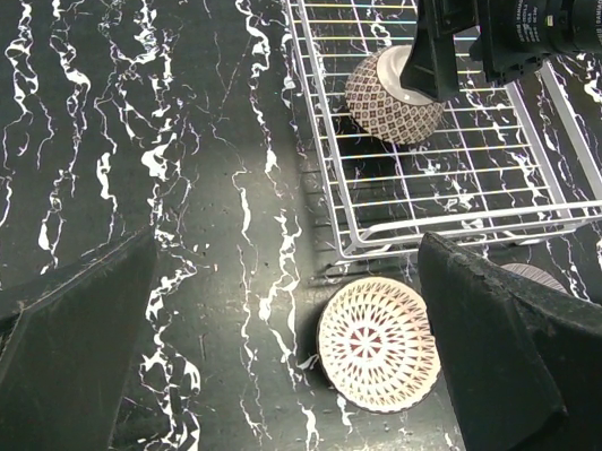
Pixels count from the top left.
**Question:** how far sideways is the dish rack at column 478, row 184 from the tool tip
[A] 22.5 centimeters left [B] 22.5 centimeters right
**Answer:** [B]

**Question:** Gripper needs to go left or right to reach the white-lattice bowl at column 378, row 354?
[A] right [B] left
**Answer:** [A]

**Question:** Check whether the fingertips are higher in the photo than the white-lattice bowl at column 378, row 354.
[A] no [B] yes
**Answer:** [B]

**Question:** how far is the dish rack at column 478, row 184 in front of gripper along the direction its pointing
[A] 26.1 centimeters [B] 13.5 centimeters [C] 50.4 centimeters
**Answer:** [A]

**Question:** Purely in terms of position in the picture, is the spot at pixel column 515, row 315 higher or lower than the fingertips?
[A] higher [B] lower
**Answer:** [B]

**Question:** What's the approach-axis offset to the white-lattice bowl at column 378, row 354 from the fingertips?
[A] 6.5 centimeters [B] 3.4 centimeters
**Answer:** [A]

